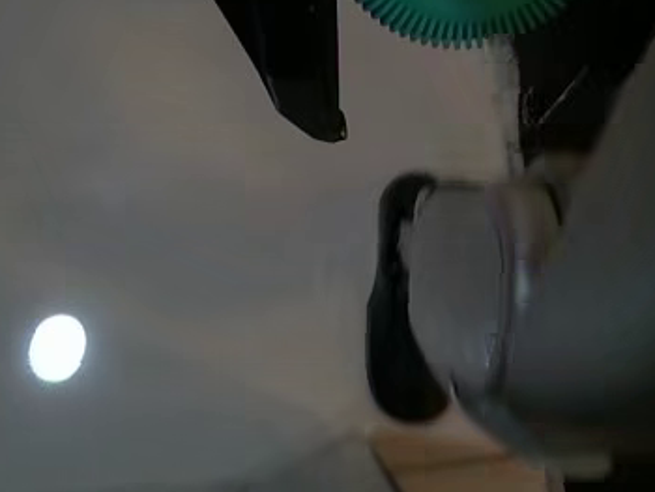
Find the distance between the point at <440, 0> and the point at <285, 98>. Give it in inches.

0.9

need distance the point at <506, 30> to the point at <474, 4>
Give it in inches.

0.2

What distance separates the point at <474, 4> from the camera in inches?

3.1

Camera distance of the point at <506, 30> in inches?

3.2

